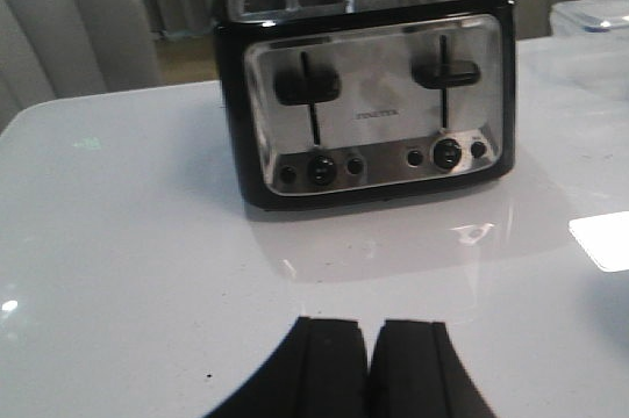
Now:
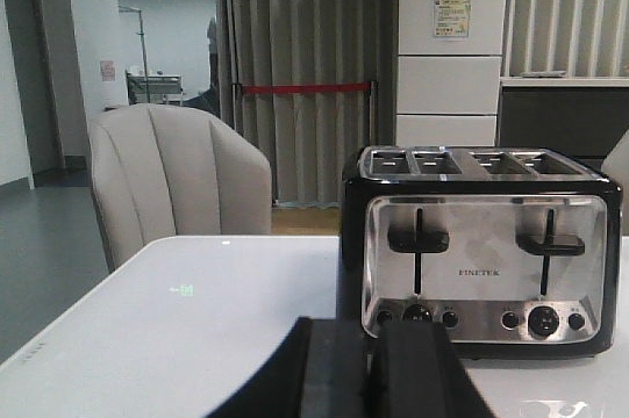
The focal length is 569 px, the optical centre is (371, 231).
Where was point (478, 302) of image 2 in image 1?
[381, 144]
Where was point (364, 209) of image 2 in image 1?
[241, 61]
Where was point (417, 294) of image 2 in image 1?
[318, 145]
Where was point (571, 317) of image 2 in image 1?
[473, 146]
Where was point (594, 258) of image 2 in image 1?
[491, 82]
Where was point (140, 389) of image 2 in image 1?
[39, 287]
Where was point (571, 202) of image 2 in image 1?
[463, 25]
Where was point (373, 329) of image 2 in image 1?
[277, 186]
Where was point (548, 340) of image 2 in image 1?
[453, 172]
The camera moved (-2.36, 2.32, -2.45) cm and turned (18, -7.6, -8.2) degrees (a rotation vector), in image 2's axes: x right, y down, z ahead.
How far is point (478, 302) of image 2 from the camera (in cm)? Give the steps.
In image 1: (381, 144)
Lens distortion: small
Corrected for the turn = (381, 144) rotated by (-18, 7.6, 8.2) degrees = (457, 332)
Shift in y = 332 - 302 = 30 px
Pixels from centre = 332 - 231 = 101 px
Depth = (focal length * move down - pixels from centre * move ahead) / shift = (569 * 2.32 - 101 * (-2.45)) / 30 = (1320.08 - (-247.45)) / 30 = 1567.53 / 30 = 52.3 cm
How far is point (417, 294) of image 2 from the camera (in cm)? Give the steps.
In image 1: (318, 145)
Lens distortion: small
Corrected for the turn = (318, 145) rotated by (-18, 7.6, 8.2) degrees = (394, 324)
Shift in y = 324 - 294 = 30 px
Pixels from centre = 324 - 231 = 93 px
Depth = (focal length * move down - pixels from centre * move ahead) / shift = (569 * 2.32 - 93 * (-2.45)) / 30 = (1320.08 - (-227.85)) / 30 = 1547.93 / 30 = 51.6 cm
